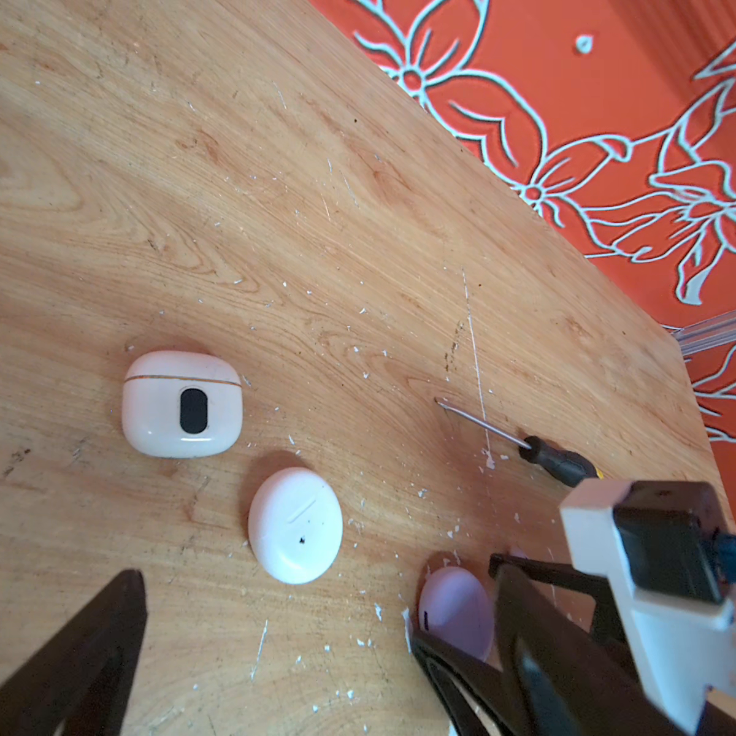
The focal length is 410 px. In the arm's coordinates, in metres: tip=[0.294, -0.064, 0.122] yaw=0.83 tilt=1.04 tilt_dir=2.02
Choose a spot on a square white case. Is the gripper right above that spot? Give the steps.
Square white case: at (180, 405)
Spot straight below the gripper: (171, 585)
Gap right in the image ≈ -0.013 m (measured parallel to the ground, though from here the point appears right of the landing spot)
Gap up in the image ≈ 0.066 m
Image right, in the arm's axes = (cos(yaw), sin(yaw)) = (cos(0.83), sin(0.83)) = (0.675, 0.738)
Image up, in the arm's axes = (-sin(yaw), cos(yaw)) = (-0.738, 0.675)
Move = gap right × image right + gap up × image up = -0.013 × (0.675, 0.738) + 0.066 × (-0.738, 0.675) = (-0.057, 0.035) m
New position = tip + move = (0.294, -0.064) + (-0.057, 0.035) = (0.237, -0.029) m
Distance to move = √((-0.057)² + 0.035²) = 0.067 m
Lined up (within 0.02 m)? 0.067 ≥ 0.02, so no
